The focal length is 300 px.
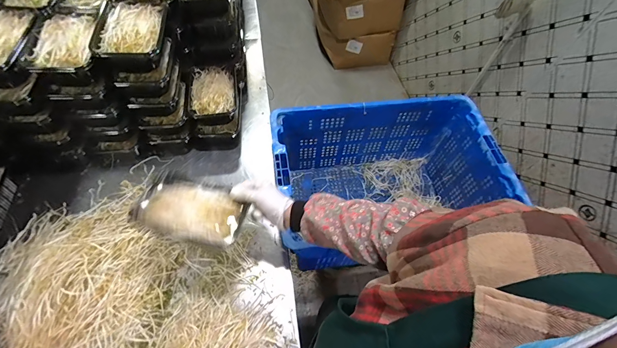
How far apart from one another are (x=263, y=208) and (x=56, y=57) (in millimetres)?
482

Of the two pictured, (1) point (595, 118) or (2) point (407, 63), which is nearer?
(1) point (595, 118)

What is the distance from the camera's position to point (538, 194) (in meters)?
1.245

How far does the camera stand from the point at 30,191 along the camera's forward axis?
0.768m

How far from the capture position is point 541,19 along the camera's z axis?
110.6 cm

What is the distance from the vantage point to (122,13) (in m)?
0.621

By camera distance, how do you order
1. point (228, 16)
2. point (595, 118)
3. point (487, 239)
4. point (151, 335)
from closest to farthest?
point (487, 239)
point (151, 335)
point (228, 16)
point (595, 118)

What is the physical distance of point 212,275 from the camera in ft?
2.170

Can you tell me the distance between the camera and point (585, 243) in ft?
0.679

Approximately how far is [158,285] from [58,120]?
1.427 feet

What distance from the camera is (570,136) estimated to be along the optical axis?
1.085 meters

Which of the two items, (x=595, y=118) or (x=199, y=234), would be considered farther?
(x=595, y=118)

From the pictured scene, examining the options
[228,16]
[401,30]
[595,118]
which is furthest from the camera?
[401,30]

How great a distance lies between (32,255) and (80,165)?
0.829 ft

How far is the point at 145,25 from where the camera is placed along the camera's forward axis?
0.603 meters

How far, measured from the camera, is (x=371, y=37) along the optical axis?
200.4 centimetres

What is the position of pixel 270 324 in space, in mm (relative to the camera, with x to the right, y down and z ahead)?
(-78, 311, 620)

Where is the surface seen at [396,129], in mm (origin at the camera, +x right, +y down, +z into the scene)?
(288, -145, 976)

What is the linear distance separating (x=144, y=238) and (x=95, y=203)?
7.41 inches

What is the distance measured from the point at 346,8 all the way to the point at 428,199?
53.78 inches

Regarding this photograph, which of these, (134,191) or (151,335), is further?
(134,191)

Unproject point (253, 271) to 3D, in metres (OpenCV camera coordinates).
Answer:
(-0.124, 0.218, 0.675)

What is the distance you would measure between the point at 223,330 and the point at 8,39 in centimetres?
69.7
